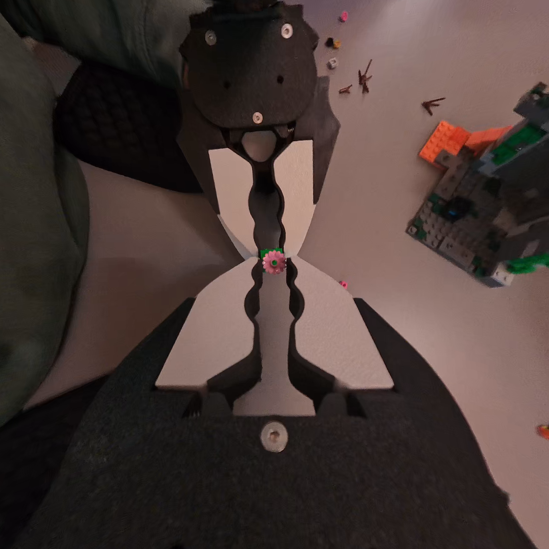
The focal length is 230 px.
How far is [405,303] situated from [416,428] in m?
0.190

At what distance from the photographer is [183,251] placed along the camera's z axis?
224mm

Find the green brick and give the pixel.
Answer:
(264, 253)

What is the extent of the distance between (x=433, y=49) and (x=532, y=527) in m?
0.477

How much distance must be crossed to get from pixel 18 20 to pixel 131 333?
326 millimetres

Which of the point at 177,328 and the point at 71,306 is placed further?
the point at 71,306

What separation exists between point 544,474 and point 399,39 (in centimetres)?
45.8

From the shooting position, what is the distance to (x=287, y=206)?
0.162 m

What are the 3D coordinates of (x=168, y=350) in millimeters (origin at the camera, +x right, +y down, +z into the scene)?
(-33, 24, 72)

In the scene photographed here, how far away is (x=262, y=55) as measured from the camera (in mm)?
126

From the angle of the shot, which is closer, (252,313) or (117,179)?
(252,313)

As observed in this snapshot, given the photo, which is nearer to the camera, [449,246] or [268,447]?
[268,447]

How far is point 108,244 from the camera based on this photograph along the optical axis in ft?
0.734

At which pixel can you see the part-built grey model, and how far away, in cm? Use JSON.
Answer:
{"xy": [475, 214], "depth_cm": 22.9}

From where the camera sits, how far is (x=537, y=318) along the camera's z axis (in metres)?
0.220

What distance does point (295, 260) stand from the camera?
12.0 centimetres

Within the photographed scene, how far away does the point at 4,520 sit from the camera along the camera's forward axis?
0.170m

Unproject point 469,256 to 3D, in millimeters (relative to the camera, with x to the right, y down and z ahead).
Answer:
(186, -17, 220)

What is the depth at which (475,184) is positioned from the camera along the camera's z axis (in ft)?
0.771
